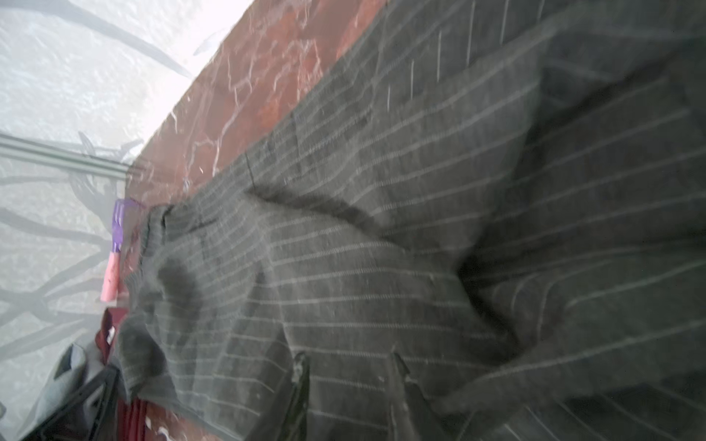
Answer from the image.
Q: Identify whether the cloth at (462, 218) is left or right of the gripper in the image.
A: Pretty sure it's right.
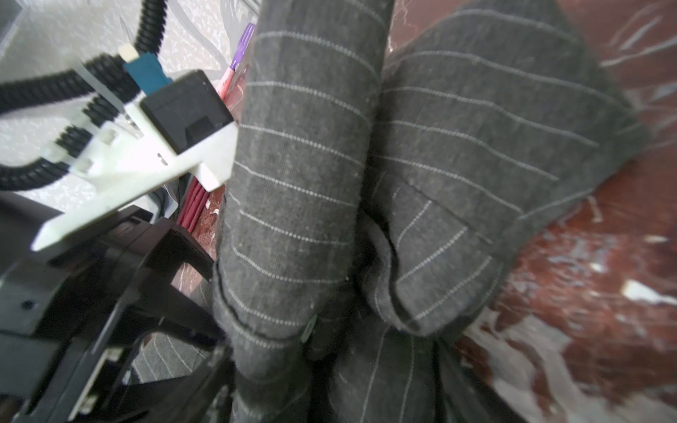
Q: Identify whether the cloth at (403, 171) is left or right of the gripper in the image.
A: Pretty sure it's right.
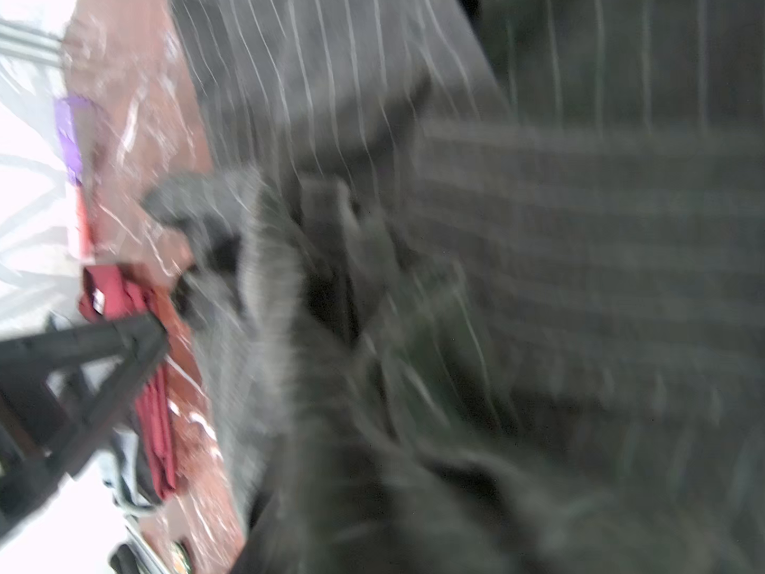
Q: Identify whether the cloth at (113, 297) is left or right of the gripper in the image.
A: Pretty sure it's left.
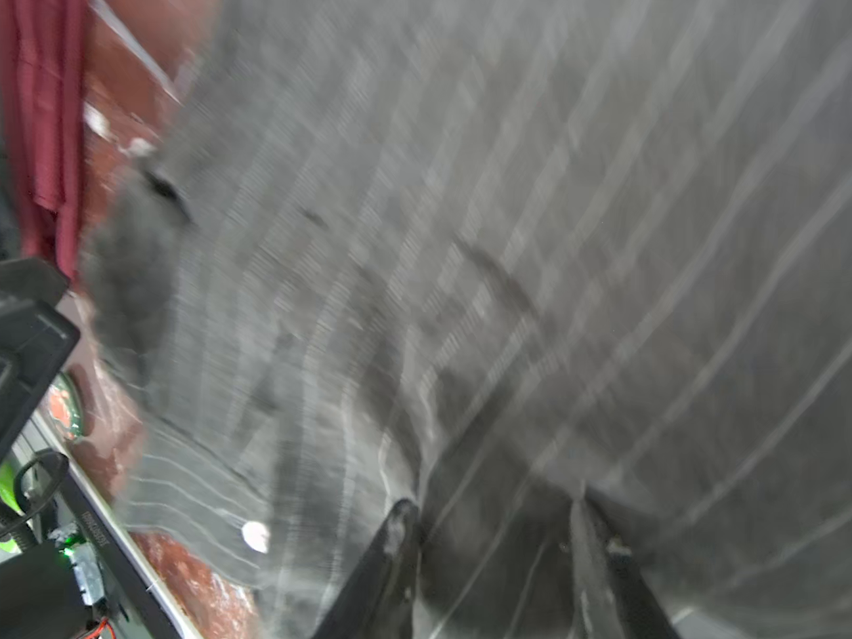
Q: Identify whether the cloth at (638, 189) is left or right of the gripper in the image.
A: Pretty sure it's right.
